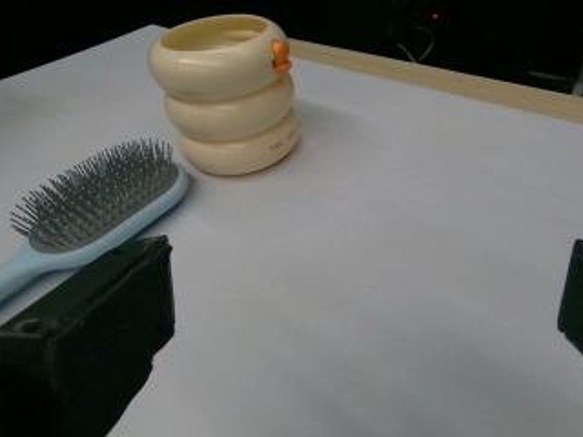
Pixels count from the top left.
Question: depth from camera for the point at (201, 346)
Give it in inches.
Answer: About 8.6 inches

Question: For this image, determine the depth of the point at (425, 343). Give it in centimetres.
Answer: About 19.4 centimetres

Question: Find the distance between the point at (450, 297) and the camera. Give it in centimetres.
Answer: About 21.0 centimetres

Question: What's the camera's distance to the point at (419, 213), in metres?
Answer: About 0.263 metres

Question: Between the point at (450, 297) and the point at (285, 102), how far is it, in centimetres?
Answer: About 18.7 centimetres

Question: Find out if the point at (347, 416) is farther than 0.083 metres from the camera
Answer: Yes

